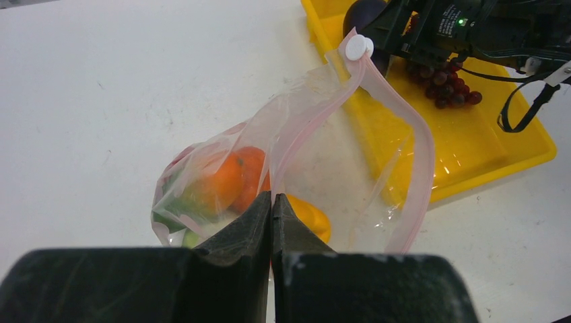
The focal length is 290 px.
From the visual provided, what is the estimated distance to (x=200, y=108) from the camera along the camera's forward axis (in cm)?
45.2

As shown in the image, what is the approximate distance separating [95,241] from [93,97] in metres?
0.221

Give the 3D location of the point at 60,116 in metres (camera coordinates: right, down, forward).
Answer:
(-0.339, -0.074, 0.437)

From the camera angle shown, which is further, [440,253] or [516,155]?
[516,155]

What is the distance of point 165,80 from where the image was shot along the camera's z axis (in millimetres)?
465

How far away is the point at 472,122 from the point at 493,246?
0.634 feet

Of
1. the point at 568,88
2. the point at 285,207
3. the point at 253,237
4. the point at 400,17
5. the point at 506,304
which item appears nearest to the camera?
the point at 253,237

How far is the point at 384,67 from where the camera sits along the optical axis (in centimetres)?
43.4

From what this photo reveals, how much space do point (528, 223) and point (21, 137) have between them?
2.469 feet

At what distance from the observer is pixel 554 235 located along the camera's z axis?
0.414 meters

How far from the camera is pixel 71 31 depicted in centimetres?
48.7

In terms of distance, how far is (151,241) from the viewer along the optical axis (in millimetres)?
386

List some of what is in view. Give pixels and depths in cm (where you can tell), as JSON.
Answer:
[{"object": "pink zipper", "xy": [423, 145]}, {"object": "orange pepper", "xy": [232, 178]}, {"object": "clear zip-top bag", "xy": [316, 121]}, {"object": "yellow pepper", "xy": [311, 219], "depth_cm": 30.9}]

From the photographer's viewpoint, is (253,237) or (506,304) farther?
(506,304)

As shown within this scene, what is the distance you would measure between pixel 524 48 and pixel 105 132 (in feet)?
1.706

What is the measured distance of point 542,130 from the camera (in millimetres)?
396

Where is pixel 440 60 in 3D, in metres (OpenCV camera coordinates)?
(0.207, -0.138, 0.382)

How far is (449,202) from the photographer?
423mm
